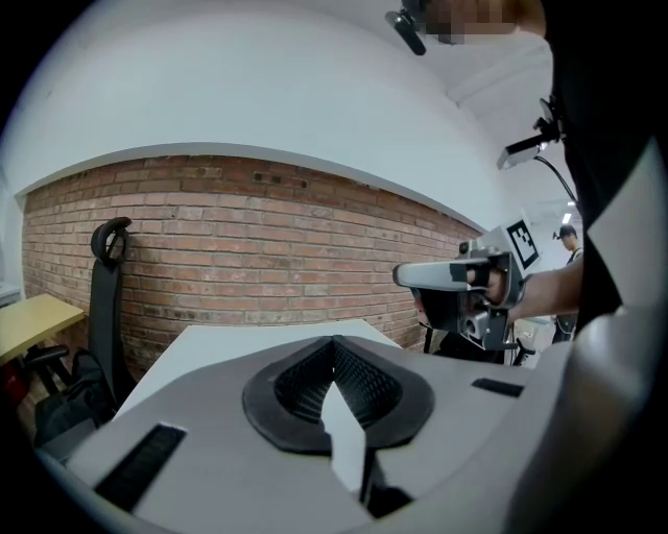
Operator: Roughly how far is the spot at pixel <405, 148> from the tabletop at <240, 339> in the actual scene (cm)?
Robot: About 117.9 centimeters.
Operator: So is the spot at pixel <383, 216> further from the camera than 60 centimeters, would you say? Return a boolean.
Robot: True
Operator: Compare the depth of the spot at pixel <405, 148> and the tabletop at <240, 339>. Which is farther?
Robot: The spot at pixel <405, 148>.
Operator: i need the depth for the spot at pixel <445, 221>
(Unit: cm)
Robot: About 106.4 centimeters.
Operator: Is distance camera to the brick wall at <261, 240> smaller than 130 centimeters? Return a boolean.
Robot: True
